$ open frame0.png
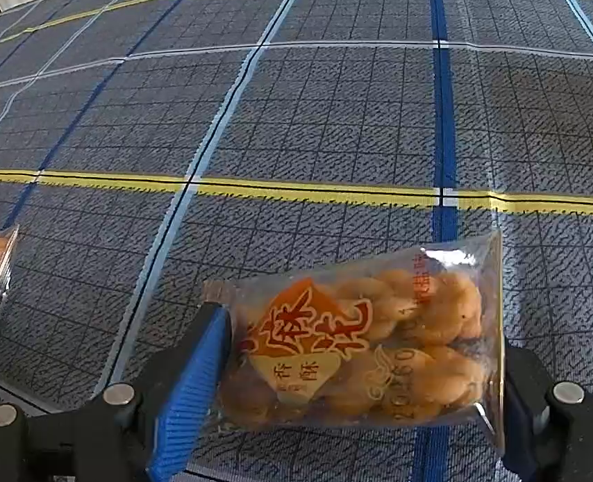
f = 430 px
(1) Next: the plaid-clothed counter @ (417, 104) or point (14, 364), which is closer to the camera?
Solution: Point (14, 364)
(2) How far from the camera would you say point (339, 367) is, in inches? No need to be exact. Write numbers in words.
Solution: Four inches
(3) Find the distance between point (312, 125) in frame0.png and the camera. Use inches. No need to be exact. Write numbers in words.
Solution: Seven inches
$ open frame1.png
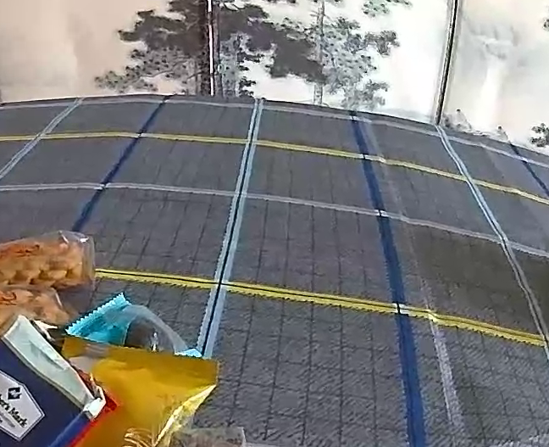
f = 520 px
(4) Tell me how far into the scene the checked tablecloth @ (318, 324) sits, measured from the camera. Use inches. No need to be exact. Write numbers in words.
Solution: Eleven inches
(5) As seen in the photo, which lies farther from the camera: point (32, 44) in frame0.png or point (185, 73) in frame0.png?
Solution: Point (32, 44) in frame0.png
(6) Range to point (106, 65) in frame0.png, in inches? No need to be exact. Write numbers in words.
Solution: Ten inches
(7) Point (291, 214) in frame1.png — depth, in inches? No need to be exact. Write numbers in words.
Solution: Fifteen inches
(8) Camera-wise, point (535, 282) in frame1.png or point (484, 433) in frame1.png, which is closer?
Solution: Point (484, 433) in frame1.png
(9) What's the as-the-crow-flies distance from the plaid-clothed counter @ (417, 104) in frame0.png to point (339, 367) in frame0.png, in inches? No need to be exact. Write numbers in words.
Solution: Five inches
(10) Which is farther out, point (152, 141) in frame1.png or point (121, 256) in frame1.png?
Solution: Point (152, 141) in frame1.png
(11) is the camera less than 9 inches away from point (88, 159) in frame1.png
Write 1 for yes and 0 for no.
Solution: 0
